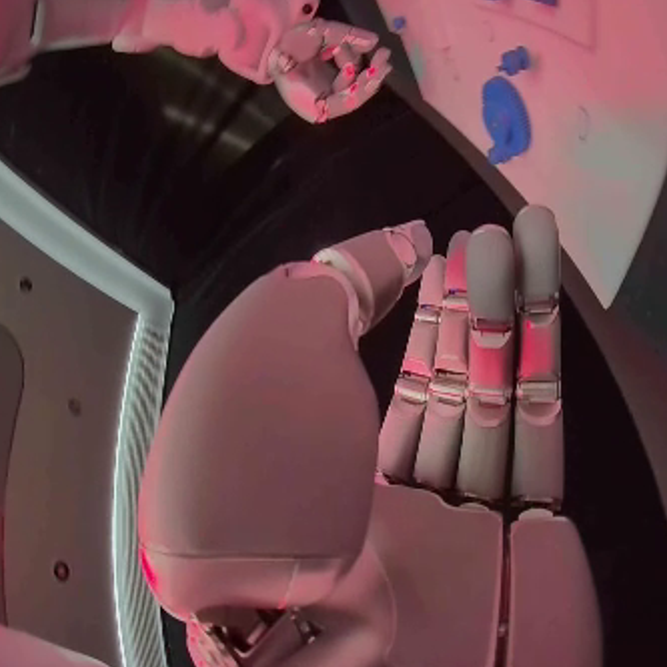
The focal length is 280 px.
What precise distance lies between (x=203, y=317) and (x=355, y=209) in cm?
92.8

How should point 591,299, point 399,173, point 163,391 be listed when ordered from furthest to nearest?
point 163,391 → point 399,173 → point 591,299

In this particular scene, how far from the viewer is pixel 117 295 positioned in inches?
55.60

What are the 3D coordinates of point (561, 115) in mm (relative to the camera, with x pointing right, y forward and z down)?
(155, 120, -121)

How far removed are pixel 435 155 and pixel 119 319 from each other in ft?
5.99

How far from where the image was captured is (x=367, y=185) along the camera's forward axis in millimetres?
985

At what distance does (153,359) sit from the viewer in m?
1.47

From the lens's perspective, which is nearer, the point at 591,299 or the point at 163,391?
the point at 591,299

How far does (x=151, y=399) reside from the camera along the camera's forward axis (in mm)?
1376

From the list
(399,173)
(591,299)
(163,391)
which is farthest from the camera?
(163,391)

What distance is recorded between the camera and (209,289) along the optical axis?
142.5cm

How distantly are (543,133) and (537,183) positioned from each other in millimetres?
59

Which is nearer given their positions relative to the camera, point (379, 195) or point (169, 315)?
point (379, 195)

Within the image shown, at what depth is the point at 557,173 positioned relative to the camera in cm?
15.9

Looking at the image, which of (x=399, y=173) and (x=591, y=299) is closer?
(x=591, y=299)

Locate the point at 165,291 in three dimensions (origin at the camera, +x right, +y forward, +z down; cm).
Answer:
(-115.8, 166.6, -22.1)

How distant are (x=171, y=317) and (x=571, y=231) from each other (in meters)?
1.96

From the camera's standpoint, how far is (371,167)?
1.00 meters

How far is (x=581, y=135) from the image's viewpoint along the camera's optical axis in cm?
11.1

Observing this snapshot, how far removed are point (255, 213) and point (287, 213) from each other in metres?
0.26

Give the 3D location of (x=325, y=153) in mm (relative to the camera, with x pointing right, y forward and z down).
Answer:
(-48, 1192, -691)

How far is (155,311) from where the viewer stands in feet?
5.16

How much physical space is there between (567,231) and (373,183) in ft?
2.88
